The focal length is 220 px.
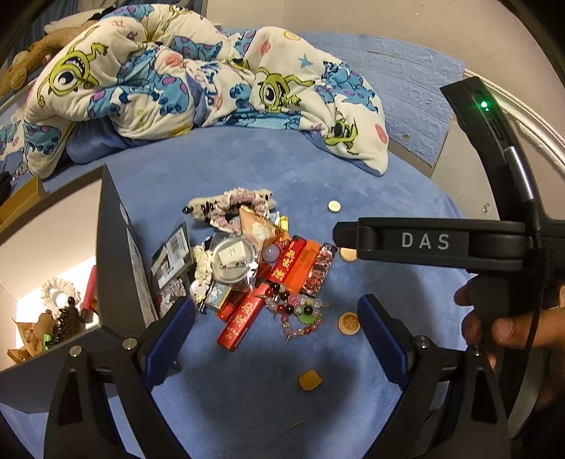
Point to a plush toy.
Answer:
[21, 67]

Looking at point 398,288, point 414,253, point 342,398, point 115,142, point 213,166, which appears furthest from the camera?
point 115,142

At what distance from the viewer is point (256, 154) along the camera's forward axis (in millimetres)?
447

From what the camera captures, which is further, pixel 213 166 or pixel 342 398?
pixel 213 166

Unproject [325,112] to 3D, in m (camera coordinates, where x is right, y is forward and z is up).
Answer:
(0.126, 0.492, 0.323)

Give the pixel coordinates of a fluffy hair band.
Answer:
(230,207)

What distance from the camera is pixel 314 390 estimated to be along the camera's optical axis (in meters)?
0.160

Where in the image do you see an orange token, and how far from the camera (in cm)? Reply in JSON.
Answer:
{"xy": [310, 380], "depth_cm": 16.6}

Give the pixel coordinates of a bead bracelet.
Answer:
[300, 314]

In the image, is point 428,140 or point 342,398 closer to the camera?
point 342,398

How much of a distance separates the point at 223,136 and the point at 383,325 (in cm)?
56.6

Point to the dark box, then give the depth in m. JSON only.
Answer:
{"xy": [113, 247], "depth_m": 0.134}

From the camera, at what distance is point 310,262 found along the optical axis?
24.9cm

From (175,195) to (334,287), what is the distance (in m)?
0.289

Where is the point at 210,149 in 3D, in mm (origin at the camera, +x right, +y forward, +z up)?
(-156, 464, 205)

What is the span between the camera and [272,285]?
211 millimetres

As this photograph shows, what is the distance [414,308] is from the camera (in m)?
0.216

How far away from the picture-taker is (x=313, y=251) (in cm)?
26.0

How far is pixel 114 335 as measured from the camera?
0.266 ft

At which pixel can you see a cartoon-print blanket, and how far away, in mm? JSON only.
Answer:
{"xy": [198, 78], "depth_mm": 477}

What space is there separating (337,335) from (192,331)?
14.6 cm

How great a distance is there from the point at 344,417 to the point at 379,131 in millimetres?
550

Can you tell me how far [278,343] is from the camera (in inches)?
7.55
